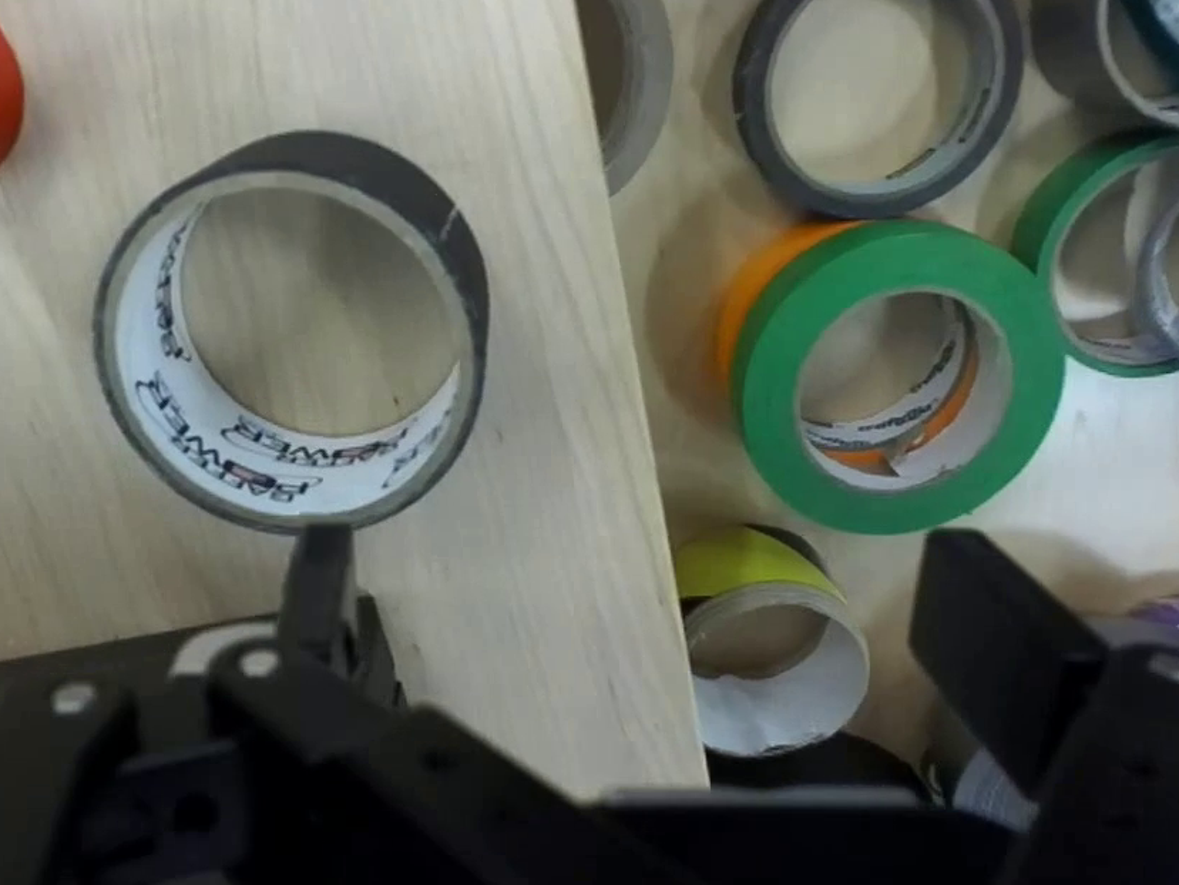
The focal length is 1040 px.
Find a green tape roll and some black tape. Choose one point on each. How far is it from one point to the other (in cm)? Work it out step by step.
Green tape roll: at (889, 258), depth ≈ 36.5 cm
Black tape: at (857, 201), depth ≈ 38.4 cm
Difference in the image plane ≈ 2.5 cm
Depth difference = 38.4 - 36.5 = 1.9 cm
Total distance = sqrt(difference in the image plane^2 + depth difference^2) = sqrt(2.5^2 + 1.9^2) = 3.1 cm
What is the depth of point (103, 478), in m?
0.300
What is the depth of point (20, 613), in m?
0.320
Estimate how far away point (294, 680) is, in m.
0.113
